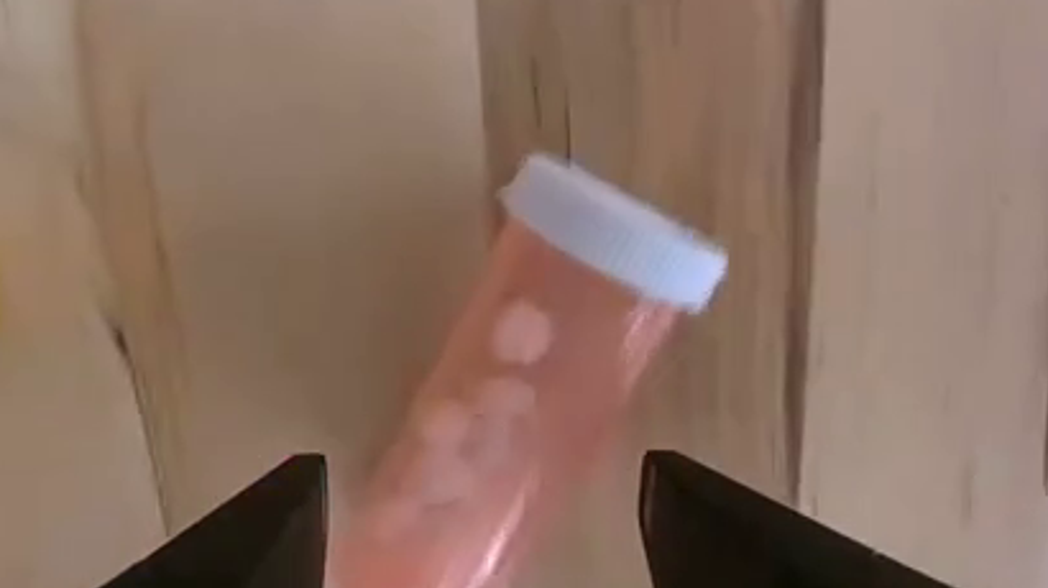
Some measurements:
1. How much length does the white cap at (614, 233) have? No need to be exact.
0.03 metres
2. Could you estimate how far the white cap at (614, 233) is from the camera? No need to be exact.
0.10 metres
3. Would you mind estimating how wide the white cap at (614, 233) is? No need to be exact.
0.01 metres
